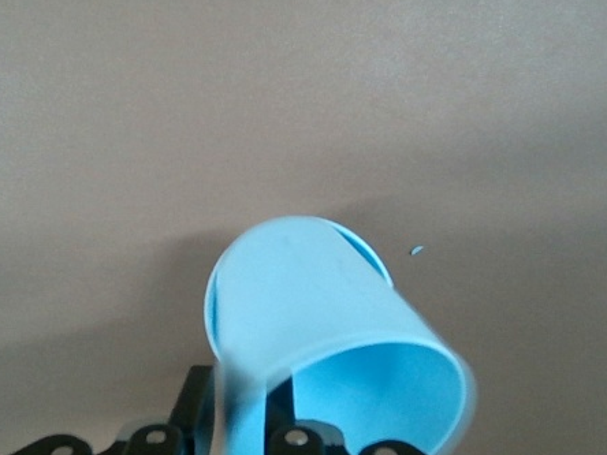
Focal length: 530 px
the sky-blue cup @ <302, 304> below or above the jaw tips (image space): Above.
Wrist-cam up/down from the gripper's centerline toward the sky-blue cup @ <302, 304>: Up.
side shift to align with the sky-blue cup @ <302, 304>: Right 2 centimetres.
